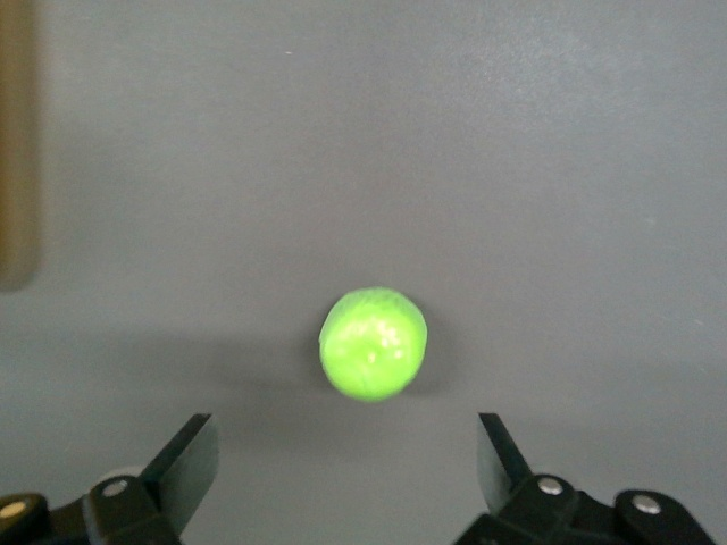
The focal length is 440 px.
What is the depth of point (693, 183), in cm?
31.5
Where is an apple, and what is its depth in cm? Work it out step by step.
Location: (374, 344)
Opposite edges: (325, 320), (419, 367)
Size in pixels = sqrt((419 - 325)**2 + (367 - 320)**2) = 105 px
Physical size ~ 7.1 cm
Depth = focal length * physical size / size in pixels = 440 * 7.1 / 105 = 29.8 cm
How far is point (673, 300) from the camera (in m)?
0.326
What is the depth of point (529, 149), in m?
0.316
